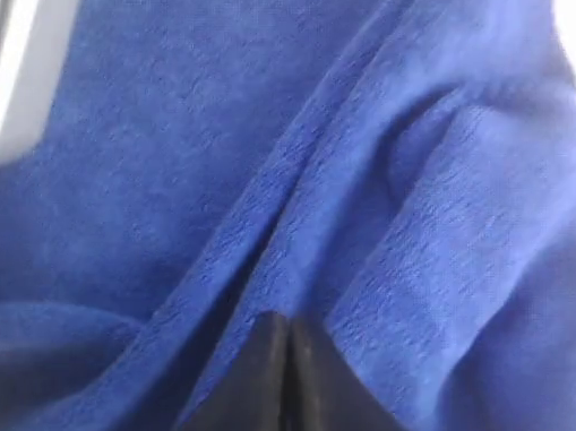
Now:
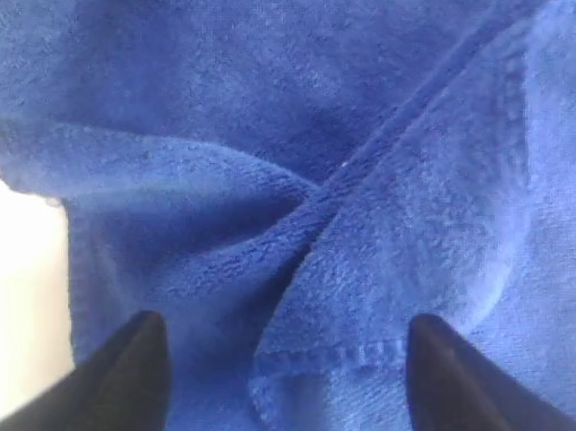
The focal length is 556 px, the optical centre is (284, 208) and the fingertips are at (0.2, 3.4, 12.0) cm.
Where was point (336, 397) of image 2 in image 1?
out of view
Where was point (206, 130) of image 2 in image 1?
[56, 291]
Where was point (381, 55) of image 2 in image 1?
[207, 204]
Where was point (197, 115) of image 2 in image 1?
[47, 279]
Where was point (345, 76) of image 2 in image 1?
[177, 227]
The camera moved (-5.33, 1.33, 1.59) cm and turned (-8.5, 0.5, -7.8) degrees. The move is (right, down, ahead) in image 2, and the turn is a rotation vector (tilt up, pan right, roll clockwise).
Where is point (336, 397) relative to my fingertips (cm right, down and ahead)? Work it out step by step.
Match in image 1: out of view, so can't triangulate
Estimated depth ≈ 15.1 cm
Right of the camera = (x − centre x) × depth ÷ focal length = (336 − 284) × 15.1 ÷ 556 = 1.4 cm
Down from the camera = (y − centre y) × depth ÷ focal length = (397 − 208) × 15.1 ÷ 556 = 5.1 cm
Offset = (right, down, depth) − fingertips = (1.4, 5.1, 15.1) − (0.2, 3.4, 12.0) = (1.2, 1.7, 3.1) cm
Between the fingers? no
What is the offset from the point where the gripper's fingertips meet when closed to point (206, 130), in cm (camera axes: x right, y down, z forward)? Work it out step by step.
Match in image 1: (56, 291)
Lens distortion: small
Corrected for the turn = (56, 291) rotated by (8.5, -0.5, 7.8) degrees = (48, 176)
Shift in x = 48 − 206 = -158 px
Pixels from centre = 48 − 284 = -236 px
Depth = (focal length × move right − pixels from centre × move ahead) ÷ shift = (556 × (-5.33) − (-236) × 1.59) ÷ (-158) = (-2963.48 − (-375.24)) ÷ (-158) = -2588.24 ÷ (-158) = 16.4 cm
Right of the camera = (x − centre x) × depth ÷ focal length = (206 − 284) × 16.4 ÷ 556 = -2.3 cm
Down from the camera = (y − centre y) × depth ÷ focal length = (130 − 208) × 16.4 ÷ 556 = -2.3 cm
Offset = (right, down, depth) − fingertips = (-2.3, -2.3, 16.4) − (0.2, 3.4, 12.0) = (-2.5, -5.7, 4.4) cm
Between the fingers? no
